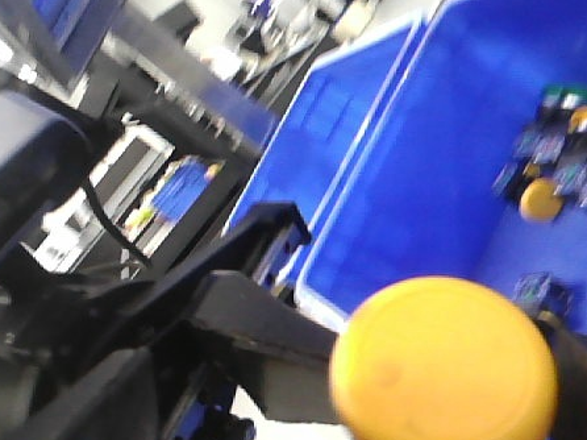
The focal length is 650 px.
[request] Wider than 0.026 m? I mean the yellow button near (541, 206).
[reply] Yes
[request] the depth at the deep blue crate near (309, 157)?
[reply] 1.029 m.
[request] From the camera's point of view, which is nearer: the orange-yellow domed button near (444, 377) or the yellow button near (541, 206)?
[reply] The orange-yellow domed button is closer to the camera.
